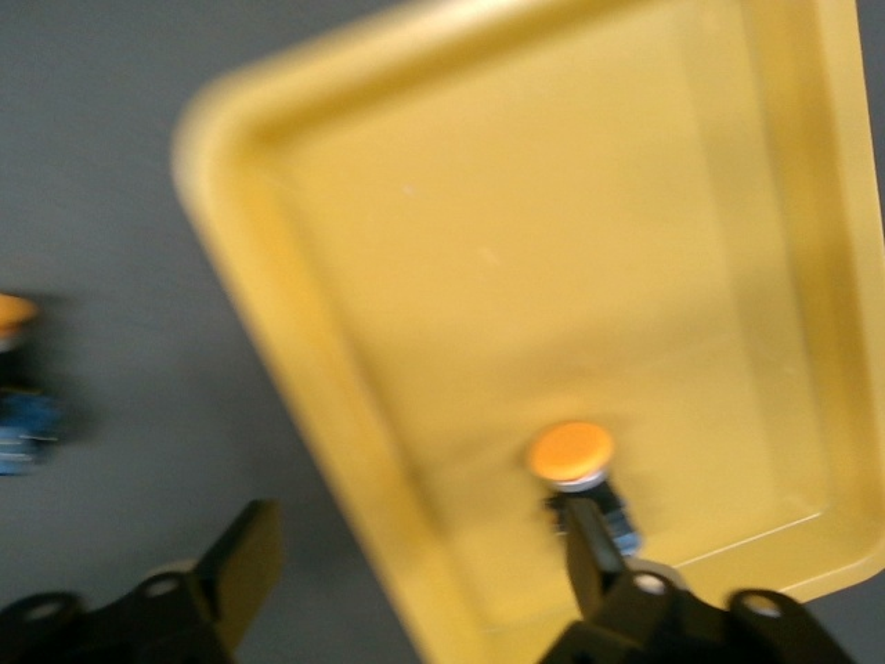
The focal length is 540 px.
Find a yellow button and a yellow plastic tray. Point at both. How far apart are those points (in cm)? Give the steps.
Yellow button: pixel (573, 450), depth ≈ 24.8 cm
Yellow plastic tray: pixel (490, 222), depth ≈ 24.0 cm
Difference in the image plane ≈ 11.1 cm
Depth difference = 24.8 − 24.0 = 0.8 cm
Straight-line distance = √(difference in the image plane² + depth difference²) = √(11.1² + 0.8²) = 11.1 cm
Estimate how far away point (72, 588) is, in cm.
28.8
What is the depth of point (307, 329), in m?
0.234
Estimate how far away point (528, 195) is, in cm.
23.8
